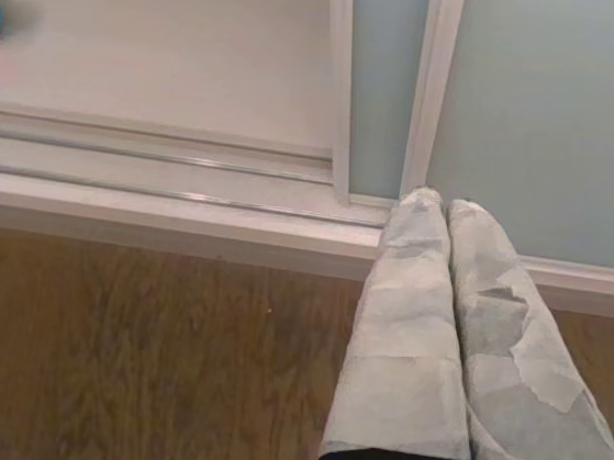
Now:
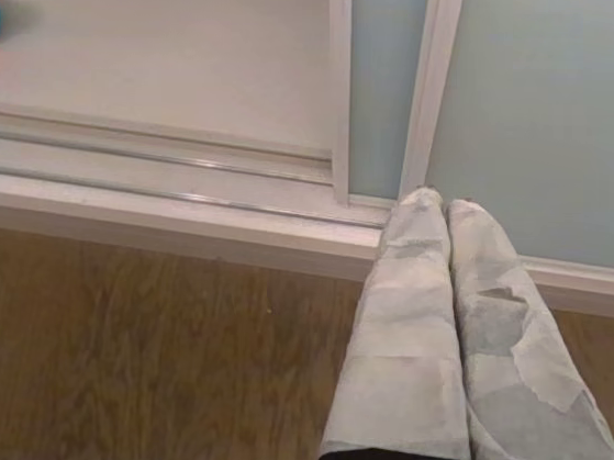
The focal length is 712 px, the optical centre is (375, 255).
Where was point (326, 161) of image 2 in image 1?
[327, 161]
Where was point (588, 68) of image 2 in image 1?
[589, 69]
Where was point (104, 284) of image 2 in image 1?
[104, 284]
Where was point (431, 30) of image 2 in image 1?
[432, 30]
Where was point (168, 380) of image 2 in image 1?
[168, 379]
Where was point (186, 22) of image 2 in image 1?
[186, 21]
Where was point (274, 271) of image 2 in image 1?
[274, 271]
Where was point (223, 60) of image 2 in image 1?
[223, 59]
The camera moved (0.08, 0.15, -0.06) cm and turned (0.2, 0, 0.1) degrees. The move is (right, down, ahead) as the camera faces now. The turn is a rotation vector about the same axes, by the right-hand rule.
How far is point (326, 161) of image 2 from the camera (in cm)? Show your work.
Same point in image 1: (327, 161)
Lens distortion: small
Corrected for the turn = (327, 161) rotated by (-0.2, 0, -0.1) degrees = (327, 164)
Shift in y = 164 − 161 = 3 px, too small to triangulate
Depth by eye ≈ 71.5 cm
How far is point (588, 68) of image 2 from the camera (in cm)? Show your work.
Same point in image 1: (589, 69)
Lens distortion: small
Corrected for the turn = (589, 69) rotated by (-0.2, 0, -0.1) degrees = (588, 71)
Shift in y = 71 − 68 = 3 px, too small to triangulate
Depth by eye ≈ 42.3 cm
